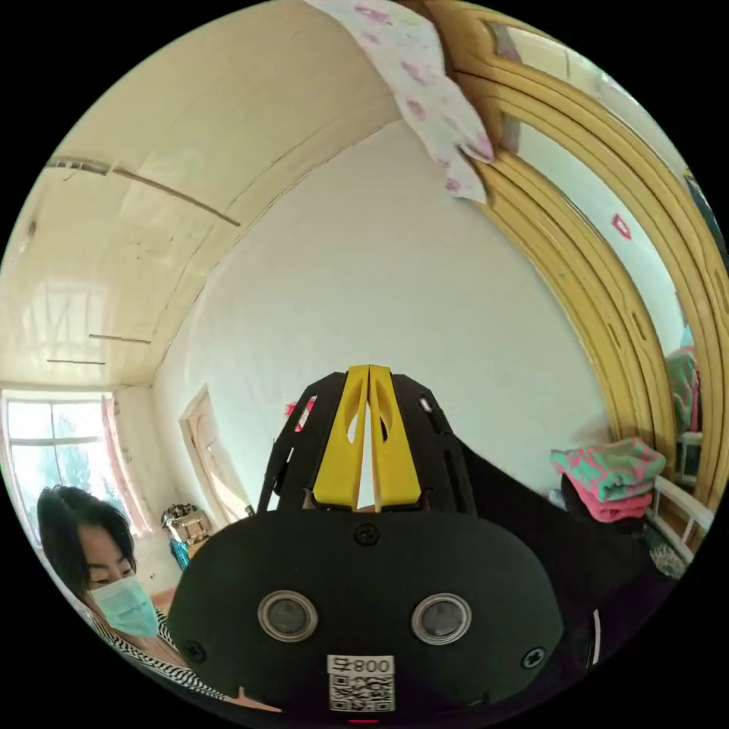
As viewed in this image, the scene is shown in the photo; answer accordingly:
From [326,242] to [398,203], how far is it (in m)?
0.526

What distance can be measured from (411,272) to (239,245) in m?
1.825

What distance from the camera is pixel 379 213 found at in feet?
3.612

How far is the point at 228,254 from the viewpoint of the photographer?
1.778 metres

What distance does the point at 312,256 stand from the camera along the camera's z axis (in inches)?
51.37

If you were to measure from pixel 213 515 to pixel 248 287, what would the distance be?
2978mm

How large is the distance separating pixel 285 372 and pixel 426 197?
4.705ft

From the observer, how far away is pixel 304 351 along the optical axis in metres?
1.331

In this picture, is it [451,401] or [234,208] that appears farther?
[234,208]

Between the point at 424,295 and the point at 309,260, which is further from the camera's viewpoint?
the point at 309,260

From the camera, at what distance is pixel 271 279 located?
4.831 feet

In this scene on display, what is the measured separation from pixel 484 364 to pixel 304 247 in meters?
1.389

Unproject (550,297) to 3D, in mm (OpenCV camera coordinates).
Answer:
(850, -342, 732)

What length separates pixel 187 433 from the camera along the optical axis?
7.739 ft

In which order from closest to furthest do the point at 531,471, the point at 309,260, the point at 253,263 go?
the point at 531,471 → the point at 309,260 → the point at 253,263

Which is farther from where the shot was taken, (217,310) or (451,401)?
(217,310)

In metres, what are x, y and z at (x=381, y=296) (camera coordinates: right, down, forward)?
(0.075, -0.402, 1.103)

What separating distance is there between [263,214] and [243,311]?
1003 mm

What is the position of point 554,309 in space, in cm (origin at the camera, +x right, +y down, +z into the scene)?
(86.1, -28.3, 72.8)

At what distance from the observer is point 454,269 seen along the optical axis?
93.3 centimetres

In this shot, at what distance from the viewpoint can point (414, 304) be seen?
1.028 meters

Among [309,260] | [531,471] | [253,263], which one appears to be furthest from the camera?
[253,263]

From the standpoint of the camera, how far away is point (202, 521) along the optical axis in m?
2.021
